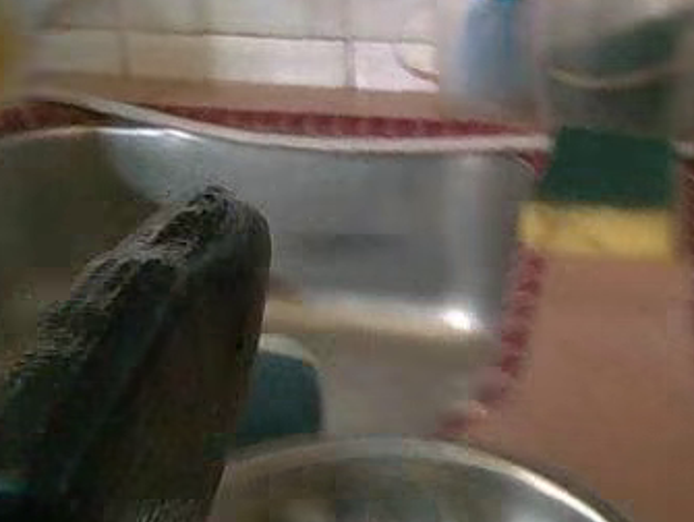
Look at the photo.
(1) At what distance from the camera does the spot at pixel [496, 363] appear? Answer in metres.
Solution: 0.298
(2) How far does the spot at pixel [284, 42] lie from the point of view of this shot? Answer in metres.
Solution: 0.614
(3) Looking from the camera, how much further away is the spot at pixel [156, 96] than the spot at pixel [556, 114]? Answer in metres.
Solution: 0.165
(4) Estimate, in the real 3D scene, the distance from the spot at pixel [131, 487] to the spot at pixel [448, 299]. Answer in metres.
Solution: 0.488
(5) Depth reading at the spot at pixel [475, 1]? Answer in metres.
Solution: 0.492
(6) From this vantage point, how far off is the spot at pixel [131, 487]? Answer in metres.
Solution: 0.070
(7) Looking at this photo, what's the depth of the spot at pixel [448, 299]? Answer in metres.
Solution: 0.550
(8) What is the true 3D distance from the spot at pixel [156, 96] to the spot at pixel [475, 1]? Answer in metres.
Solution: 0.249
